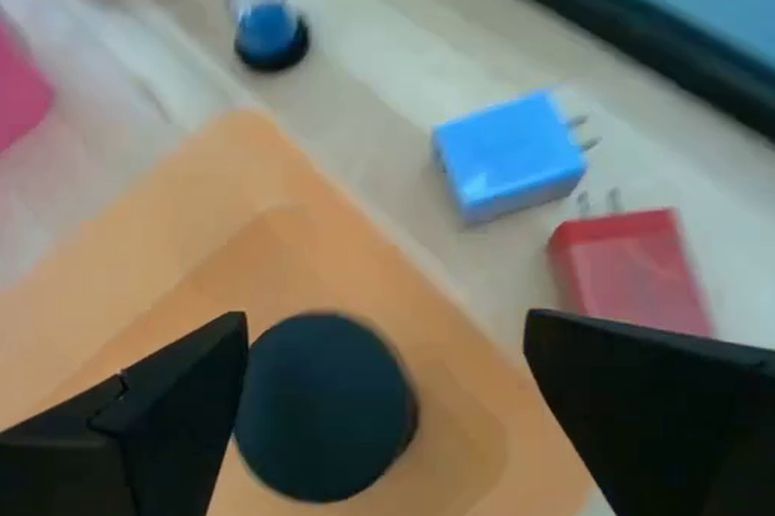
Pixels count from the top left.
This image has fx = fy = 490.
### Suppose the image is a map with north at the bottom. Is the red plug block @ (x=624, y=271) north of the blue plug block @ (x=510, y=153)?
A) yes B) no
A) yes

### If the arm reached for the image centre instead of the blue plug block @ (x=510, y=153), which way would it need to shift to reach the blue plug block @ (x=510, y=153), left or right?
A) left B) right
B) right

